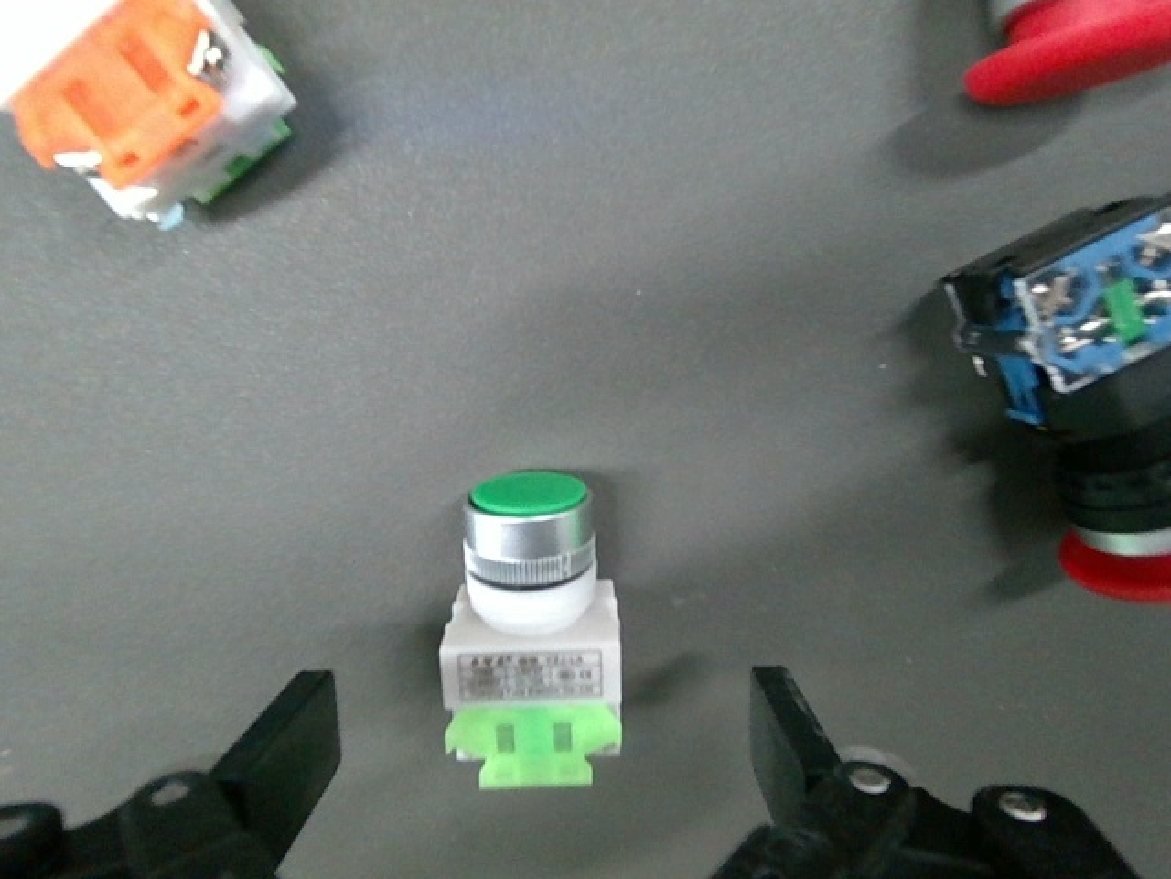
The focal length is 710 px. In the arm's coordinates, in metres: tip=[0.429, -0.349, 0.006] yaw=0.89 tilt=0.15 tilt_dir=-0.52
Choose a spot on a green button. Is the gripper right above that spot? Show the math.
Green button: pixel (529, 632)
Where the gripper would land: (546, 715)
Gap right in the image ≈ -0.002 m
Gap up in the image ≈ 0.028 m
Image right, in the arm's axes = (cos(yaw), sin(yaw)) = (cos(0.89), sin(0.89)) = (0.629, 0.777)
Image up, in the arm's axes = (-sin(yaw), cos(yaw)) = (-0.777, 0.629)
Move = gap right × image right + gap up × image up = -0.002 × (0.629, 0.777) + 0.028 × (-0.777, 0.629) = (-0.023, 0.016) m
Target = tip + move = (0.429, -0.349) + (-0.023, 0.016) = (0.406, -0.333) m
Length of the move = √((-0.023)² + 0.016²) = 0.028 m
Lined up (within 0.02 m)? 0.028 ≥ 0.02, so no
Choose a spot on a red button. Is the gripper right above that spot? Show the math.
Red button: pixel (1080, 57)
Where the gripper would land: (546, 715)
Gap right in the image ≈ 0.094 m
Gap up in the image ≈ 0.132 m
Image right, in the arm's axes = (cos(yaw), sin(yaw)) = (cos(0.89), sin(0.89)) = (0.629, 0.777)
Image up, in the arm's axes = (-sin(yaw), cos(yaw)) = (-0.777, 0.629)
Move = gap right × image right + gap up × image up = 0.094 × (0.629, 0.777) + 0.132 × (-0.777, 0.629) = (-0.043, 0.156) m
Target = tip + move = (0.429, -0.349) + (-0.043, 0.156) = (0.386, -0.193) m
Length of the move = √((-0.043)² + 0.156²) = 0.162 m
Lined up (within 0.02 m)? 0.162 ≥ 0.02, so no
